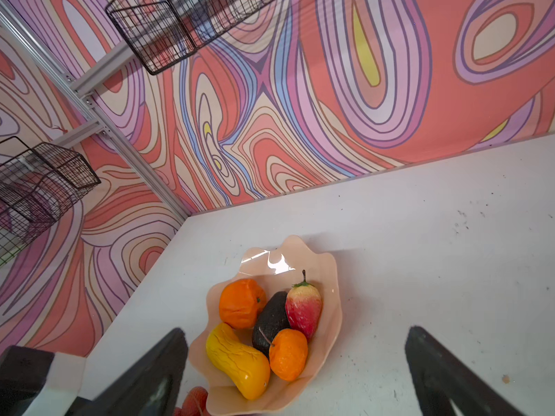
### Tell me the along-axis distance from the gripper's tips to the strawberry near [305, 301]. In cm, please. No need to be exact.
approximately 18 centimetres

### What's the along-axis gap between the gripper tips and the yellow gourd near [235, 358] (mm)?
approximately 125 millimetres

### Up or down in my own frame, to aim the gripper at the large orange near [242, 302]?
down

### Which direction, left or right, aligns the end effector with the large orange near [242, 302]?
left

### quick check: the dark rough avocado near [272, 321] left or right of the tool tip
left

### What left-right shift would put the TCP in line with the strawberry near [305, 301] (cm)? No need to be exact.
right 2 centimetres

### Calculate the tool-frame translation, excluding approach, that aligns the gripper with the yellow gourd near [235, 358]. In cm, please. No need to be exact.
left 7 centimetres and down 21 centimetres

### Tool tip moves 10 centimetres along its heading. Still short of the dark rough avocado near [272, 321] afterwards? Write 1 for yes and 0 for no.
1

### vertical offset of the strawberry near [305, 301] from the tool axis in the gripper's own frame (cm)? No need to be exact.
down 18 centimetres

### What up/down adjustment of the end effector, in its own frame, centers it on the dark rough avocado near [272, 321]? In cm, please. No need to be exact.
down 21 centimetres

